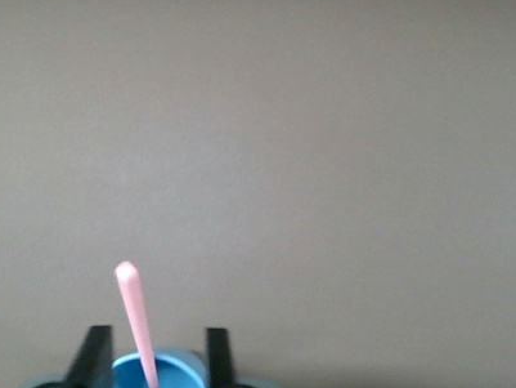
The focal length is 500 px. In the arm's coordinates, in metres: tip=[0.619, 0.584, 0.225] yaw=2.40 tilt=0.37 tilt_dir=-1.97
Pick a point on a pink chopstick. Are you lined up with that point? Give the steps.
Pink chopstick: at (129, 280)
Spot straight below the gripper: (216, 321)
Error right in the image ≈ -0.027 m
Error up in the image ≈ 0.027 m
Image right, in the arm's axes = (cos(yaw), sin(yaw)) = (cos(2.40), sin(2.40)) = (-0.737, 0.675)
Image up, in the arm's axes = (-sin(yaw), cos(yaw)) = (-0.675, -0.737)
Move = error right * image right + error up * image up = -0.027 * (-0.737, 0.675) + 0.027 * (-0.675, -0.737) = (0.002, -0.038) m
Target = tip + move = (0.619, 0.584) + (0.002, -0.038) = (0.621, 0.546) m
Distance to move = sqrt(0.002^2 + (-0.038)^2) = 0.038 m
Lined up (within 0.02 m)? 0.038 >= 0.02, so no
